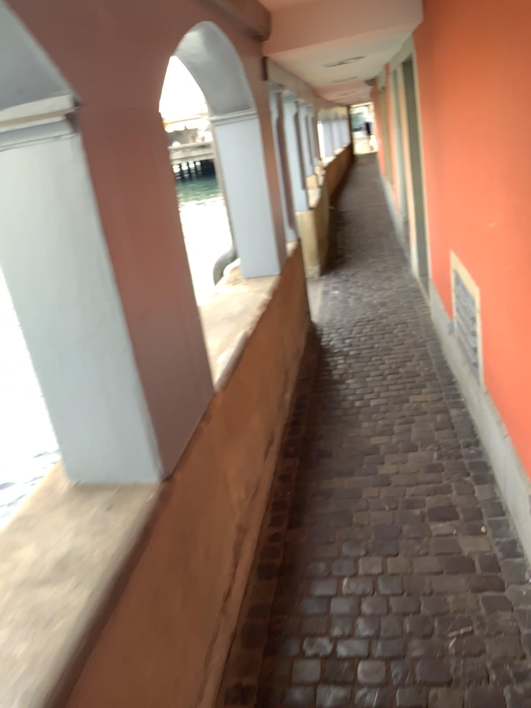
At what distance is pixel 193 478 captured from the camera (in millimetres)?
1778

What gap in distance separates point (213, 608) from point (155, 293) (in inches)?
38.7

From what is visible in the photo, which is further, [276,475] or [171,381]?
[276,475]

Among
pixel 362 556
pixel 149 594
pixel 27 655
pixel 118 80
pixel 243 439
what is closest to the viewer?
pixel 27 655

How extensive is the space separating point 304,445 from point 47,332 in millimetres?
1882

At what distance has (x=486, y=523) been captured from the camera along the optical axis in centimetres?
228

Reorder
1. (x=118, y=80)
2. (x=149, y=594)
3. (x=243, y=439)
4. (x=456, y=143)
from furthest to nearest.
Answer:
(x=456, y=143)
(x=243, y=439)
(x=118, y=80)
(x=149, y=594)

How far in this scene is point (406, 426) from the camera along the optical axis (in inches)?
123

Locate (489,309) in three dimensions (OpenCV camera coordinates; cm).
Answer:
(95, -15, 250)

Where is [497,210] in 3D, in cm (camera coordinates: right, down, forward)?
(82, -48, 208)

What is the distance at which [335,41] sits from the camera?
3.59 metres

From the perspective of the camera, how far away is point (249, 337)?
2744mm

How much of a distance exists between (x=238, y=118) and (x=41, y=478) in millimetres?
2458

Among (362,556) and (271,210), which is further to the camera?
(271,210)

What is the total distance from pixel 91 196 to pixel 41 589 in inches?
33.5

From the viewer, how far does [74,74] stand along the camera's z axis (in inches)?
49.8

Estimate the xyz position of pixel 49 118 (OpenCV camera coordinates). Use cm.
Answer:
(-46, -49, 129)

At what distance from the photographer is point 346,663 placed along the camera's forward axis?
5.87 ft

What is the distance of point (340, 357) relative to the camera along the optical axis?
4242mm

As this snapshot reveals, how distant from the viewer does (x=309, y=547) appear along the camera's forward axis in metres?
2.33

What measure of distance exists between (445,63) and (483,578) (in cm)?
216

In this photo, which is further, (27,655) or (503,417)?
(503,417)

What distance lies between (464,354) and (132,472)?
181cm
